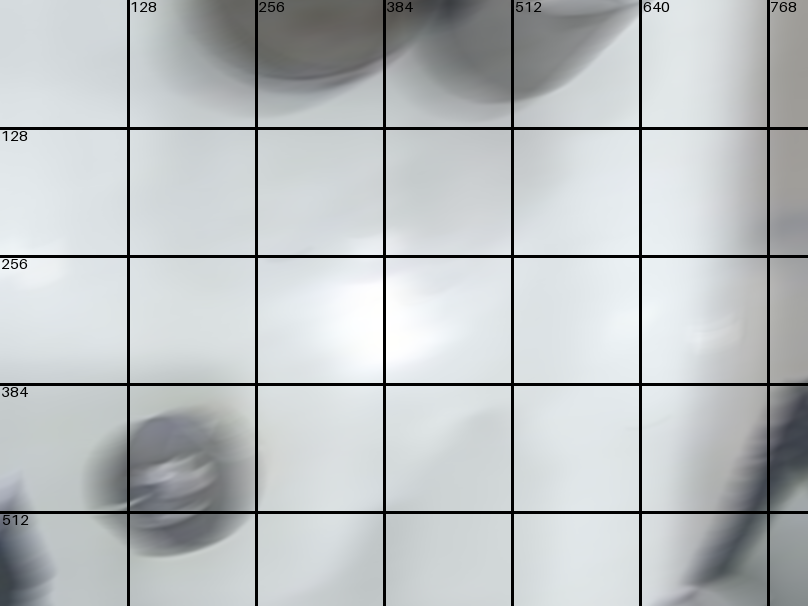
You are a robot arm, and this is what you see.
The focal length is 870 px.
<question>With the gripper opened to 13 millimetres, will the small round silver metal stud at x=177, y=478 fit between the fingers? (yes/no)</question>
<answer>No.</answer>
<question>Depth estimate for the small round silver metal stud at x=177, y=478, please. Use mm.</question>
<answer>Around 146 millimetres.</answer>
